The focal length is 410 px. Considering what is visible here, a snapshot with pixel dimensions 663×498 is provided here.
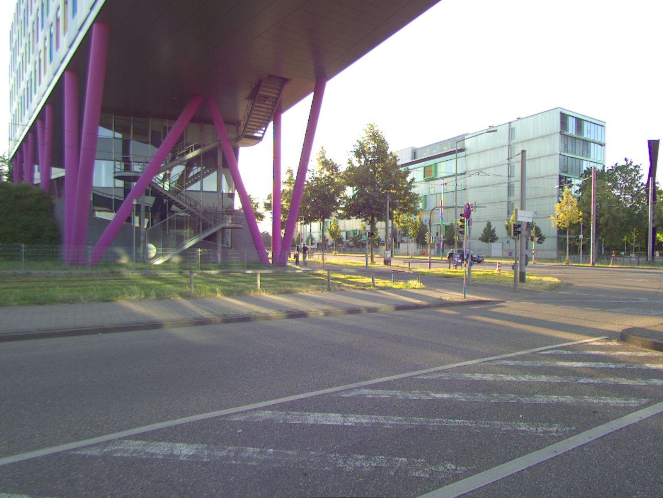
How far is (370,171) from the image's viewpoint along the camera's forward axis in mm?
38578

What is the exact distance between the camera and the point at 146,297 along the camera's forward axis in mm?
11608

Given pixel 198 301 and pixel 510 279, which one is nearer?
pixel 198 301

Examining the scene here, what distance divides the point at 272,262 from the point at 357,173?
1172 centimetres

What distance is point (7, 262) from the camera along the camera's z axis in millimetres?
22746

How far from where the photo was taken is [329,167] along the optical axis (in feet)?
160

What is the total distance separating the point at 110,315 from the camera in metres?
8.99

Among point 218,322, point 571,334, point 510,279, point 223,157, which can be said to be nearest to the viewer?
point 571,334

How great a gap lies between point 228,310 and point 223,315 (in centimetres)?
49

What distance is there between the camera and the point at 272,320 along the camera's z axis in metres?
9.31

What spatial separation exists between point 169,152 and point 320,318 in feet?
86.1

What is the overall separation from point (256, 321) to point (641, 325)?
25.6ft

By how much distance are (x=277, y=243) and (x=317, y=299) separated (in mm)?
21657

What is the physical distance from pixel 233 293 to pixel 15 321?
17.9 feet

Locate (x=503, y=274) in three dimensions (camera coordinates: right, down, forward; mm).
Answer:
(9816, 1373, 22850)

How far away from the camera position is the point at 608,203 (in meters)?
59.7

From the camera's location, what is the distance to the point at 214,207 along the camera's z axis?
32.7 m

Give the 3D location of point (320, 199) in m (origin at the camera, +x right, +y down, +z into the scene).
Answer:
(-1.16, -5.41, 46.78)

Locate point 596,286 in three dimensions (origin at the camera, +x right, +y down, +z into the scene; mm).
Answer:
(11790, 1622, 17617)

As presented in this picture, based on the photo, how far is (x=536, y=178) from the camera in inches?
2958

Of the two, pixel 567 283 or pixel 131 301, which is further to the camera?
pixel 567 283

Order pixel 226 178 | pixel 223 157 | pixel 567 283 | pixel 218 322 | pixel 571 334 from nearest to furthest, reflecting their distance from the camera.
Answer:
pixel 571 334
pixel 218 322
pixel 567 283
pixel 223 157
pixel 226 178
